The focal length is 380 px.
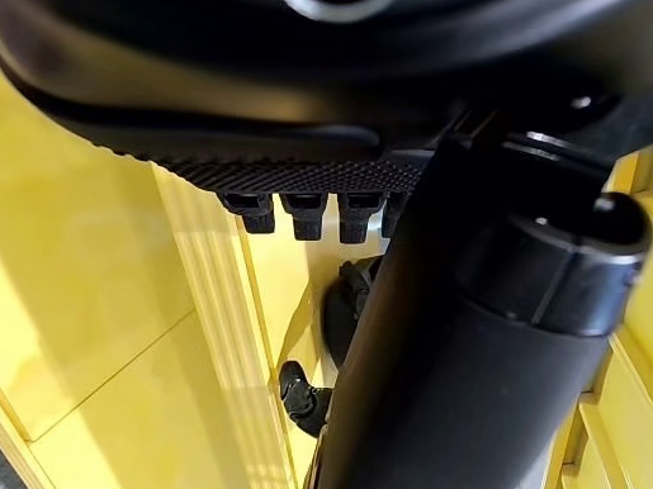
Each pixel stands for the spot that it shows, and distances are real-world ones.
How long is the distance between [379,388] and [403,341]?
1.4 centimetres

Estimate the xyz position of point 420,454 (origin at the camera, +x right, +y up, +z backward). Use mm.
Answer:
(20, -44, -78)

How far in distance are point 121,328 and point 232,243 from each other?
0.432 metres

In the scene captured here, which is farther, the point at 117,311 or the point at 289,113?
the point at 117,311

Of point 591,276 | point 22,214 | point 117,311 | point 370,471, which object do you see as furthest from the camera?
point 117,311

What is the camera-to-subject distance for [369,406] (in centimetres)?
8.3

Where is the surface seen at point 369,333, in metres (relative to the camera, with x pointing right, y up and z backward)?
(0.010, -0.020, -0.084)

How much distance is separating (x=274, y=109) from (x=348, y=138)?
0.015 m

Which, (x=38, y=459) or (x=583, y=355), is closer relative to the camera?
(x=583, y=355)

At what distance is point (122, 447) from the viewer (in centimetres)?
54.8

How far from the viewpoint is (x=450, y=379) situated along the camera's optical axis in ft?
0.238

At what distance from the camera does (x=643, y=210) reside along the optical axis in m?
0.062

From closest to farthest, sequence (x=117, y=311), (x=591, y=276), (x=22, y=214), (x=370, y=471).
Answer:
(x=591, y=276) < (x=370, y=471) < (x=22, y=214) < (x=117, y=311)

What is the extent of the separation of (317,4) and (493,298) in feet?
0.176

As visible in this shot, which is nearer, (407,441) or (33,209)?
(407,441)

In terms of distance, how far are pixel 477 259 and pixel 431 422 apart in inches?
1.46

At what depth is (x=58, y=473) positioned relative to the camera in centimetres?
46.5

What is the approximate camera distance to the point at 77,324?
19.42 inches

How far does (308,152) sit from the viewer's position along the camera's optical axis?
7.9cm

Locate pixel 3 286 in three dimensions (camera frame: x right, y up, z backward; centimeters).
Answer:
(-34.9, -4.6, -42.0)

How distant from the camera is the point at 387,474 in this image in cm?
7.7

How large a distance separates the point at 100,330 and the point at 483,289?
572 mm

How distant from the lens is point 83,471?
0.495 meters
